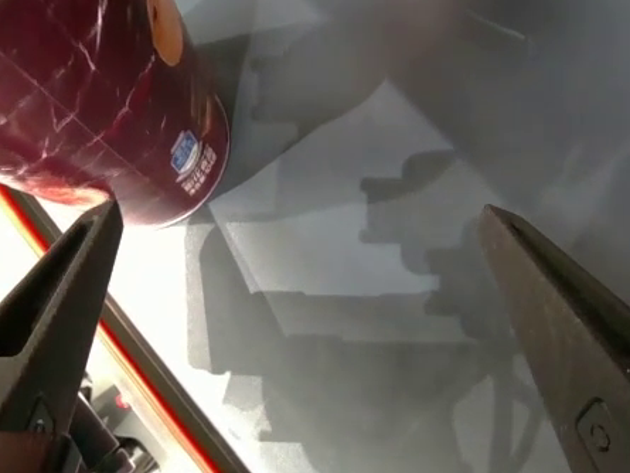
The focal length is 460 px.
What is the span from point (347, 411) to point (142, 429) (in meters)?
0.083

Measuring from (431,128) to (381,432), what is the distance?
131 mm

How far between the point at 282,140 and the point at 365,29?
61mm

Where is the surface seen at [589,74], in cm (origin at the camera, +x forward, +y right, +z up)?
(19.6, 11.0, 6.6)

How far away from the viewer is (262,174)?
20.5 cm

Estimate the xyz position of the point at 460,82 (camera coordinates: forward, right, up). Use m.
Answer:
(0.204, 0.062, 0.066)

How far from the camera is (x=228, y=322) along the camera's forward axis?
0.194 m

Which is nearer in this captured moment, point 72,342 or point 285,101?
point 72,342

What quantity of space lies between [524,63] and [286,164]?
0.107m

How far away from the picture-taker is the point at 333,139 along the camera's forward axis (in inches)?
8.19

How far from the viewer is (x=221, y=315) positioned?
19.5 cm

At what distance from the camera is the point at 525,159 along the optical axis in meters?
0.206

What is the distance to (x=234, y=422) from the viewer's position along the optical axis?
19.0 cm

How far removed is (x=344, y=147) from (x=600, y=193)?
110mm

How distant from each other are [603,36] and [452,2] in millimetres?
60

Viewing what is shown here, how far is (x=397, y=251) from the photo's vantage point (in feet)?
0.671

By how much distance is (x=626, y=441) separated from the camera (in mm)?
76

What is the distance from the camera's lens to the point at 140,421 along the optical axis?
177 millimetres

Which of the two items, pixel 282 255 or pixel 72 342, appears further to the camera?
pixel 282 255

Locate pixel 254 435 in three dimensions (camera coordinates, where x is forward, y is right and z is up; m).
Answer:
(0.190, -0.026, -0.083)

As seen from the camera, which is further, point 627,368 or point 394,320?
point 394,320
